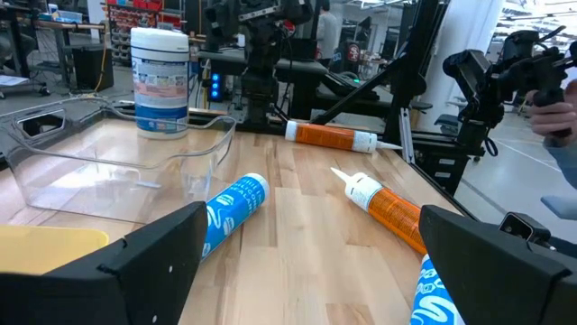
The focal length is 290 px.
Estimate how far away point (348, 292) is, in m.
0.300
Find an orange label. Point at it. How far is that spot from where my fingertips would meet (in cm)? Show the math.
Where the fingertips would meet: pixel (318, 216), depth ~ 11.0 cm
Orange label: pixel (395, 212), depth ~ 39.0 cm
Ahead = object depth - fingertip depth = 39.0 - 11.0 = 28.0 cm
Right of the fingertips ~ 12.9 cm
Down from the fingertips ~ 4.4 cm
Total distance = sqrt(ahead**2 + right**2 + down**2) = sqrt(28.0**2 + 12.9**2 + 4.4**2) = 31.1 cm
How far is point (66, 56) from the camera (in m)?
3.427
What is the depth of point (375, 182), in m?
0.438
